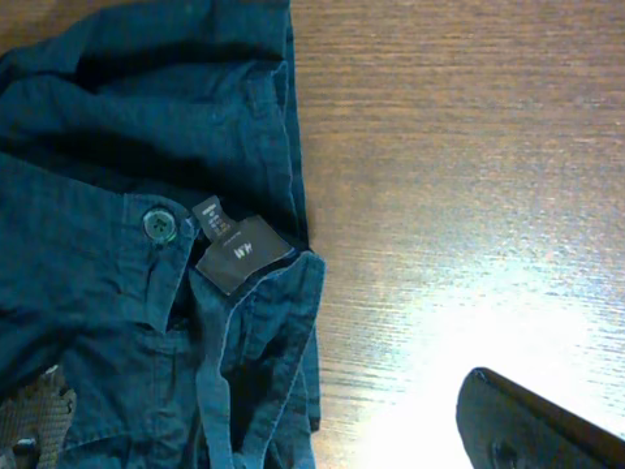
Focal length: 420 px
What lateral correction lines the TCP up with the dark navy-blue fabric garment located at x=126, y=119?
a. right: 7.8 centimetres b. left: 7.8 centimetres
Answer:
b. left: 7.8 centimetres
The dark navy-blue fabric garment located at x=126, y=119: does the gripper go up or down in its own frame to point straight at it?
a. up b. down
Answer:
a. up
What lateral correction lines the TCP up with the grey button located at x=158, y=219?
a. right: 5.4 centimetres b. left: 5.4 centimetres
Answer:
b. left: 5.4 centimetres
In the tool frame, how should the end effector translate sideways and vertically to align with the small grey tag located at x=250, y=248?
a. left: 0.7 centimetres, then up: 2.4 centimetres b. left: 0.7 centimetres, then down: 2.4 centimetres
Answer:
b. left: 0.7 centimetres, then down: 2.4 centimetres
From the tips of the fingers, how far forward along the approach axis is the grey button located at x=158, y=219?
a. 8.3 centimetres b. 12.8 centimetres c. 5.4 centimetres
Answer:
b. 12.8 centimetres
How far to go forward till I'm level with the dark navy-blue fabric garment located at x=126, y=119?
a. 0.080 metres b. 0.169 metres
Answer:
b. 0.169 metres
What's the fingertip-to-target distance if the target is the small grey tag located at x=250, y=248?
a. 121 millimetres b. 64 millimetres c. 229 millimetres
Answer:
a. 121 millimetres
